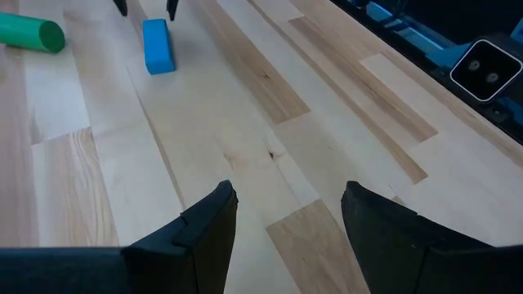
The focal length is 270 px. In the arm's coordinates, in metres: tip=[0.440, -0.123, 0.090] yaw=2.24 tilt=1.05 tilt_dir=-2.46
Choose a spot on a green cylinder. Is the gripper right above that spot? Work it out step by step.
Green cylinder: at (35, 33)
Where the gripper would land: (282, 257)
Gap right in the picture ≈ -0.229 m
Gap up in the picture ≈ 0.190 m
Picture right, in the arm's axes = (cos(yaw), sin(yaw)) = (cos(2.24), sin(2.24)) = (-0.620, 0.784)
Picture up, in the arm's axes = (-sin(yaw), cos(yaw)) = (-0.784, -0.620)
Move = gap right · picture right + gap up · picture up = -0.229 · (-0.620, 0.784) + 0.190 · (-0.784, -0.620) = (-0.007, -0.297) m
Target = tip + move = (0.440, -0.123) + (-0.007, -0.297) = (0.433, -0.420) m
Distance to move = √((-0.007)² + (-0.297)²) = 0.297 m
Lined up (within 0.02 m)? 0.297 ≥ 0.02, so no
